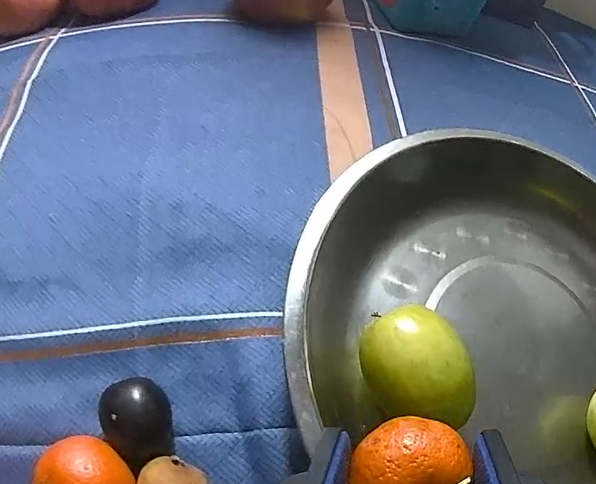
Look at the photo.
**Question:** Tell me the distance between the desk near 115,180 and the steel bowl near 322,251. (Unit: cm) Round it. Just the number.
**Answer:** 11

**Question:** Do you think the desk near 115,180 or the steel bowl near 322,251 is closer to the camera?
**Answer:** steel bowl

**Question:** Need the camera-distance difference: the spot at pixel 292,11 minus the spot at pixel 548,450. (Unit: cm) Round it. Just the number.
**Answer:** 12

**Question:** distance the spot at pixel 389,245 and the spot at pixel 548,450
(Unit: cm) Round it. Just the number.
**Answer:** 12

